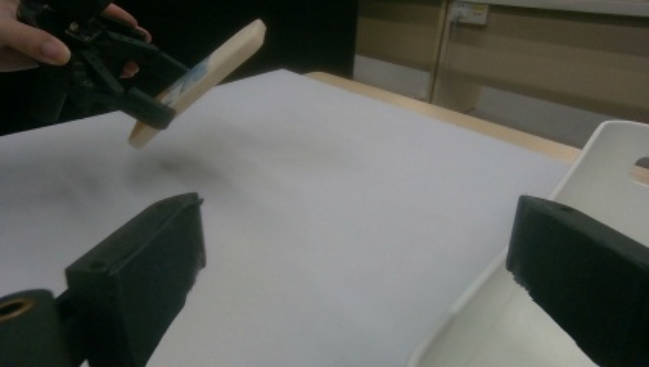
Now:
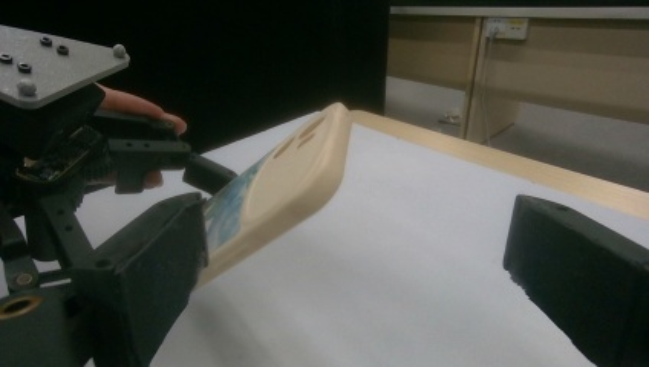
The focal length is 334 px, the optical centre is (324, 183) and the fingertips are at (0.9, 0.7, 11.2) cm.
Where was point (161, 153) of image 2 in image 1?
[140, 48]
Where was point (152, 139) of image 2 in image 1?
[134, 38]
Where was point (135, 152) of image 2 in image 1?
[124, 42]
